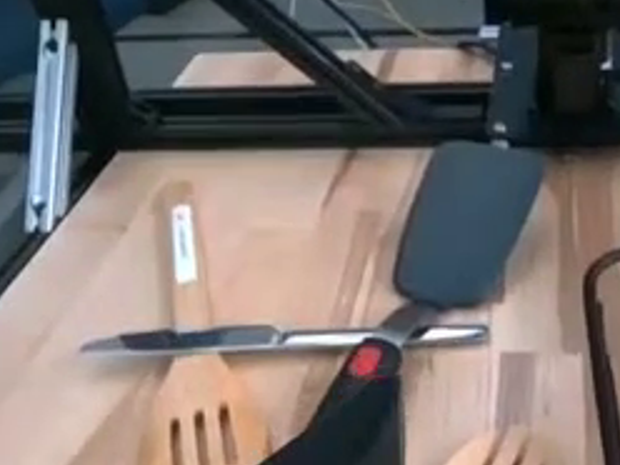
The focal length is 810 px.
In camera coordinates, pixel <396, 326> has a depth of 433 millimetres.
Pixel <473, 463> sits 357 millimetres from the camera.
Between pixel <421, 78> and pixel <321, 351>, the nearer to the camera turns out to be pixel <321, 351>.
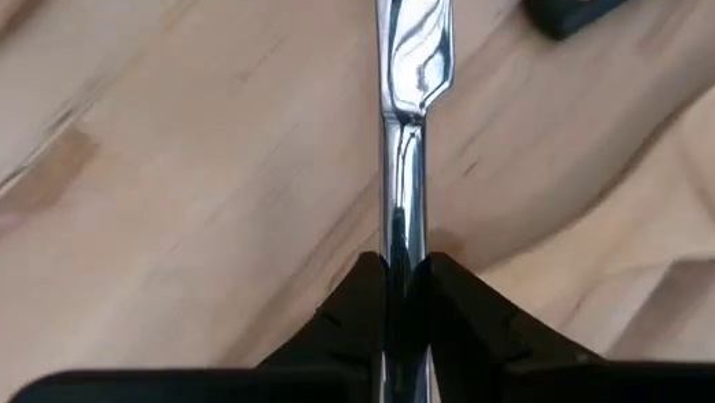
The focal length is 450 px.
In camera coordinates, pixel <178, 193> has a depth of 130 millimetres.
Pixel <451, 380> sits 79 millimetres from the camera.
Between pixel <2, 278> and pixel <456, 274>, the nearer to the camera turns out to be pixel <456, 274>.
